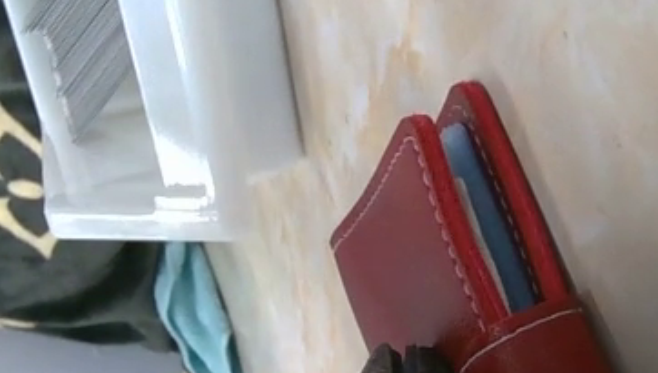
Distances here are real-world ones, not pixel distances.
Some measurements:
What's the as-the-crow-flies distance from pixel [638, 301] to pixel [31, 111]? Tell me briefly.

As the crow flies, pixel [638, 301] to pixel [31, 111] is 45.9 cm.

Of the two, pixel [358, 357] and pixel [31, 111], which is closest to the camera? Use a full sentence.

Weighing pixel [358, 357] against pixel [31, 111] for camera distance, the nearer is pixel [358, 357].

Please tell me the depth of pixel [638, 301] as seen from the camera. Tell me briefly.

The range from the camera to pixel [638, 301] is 9.9 cm.

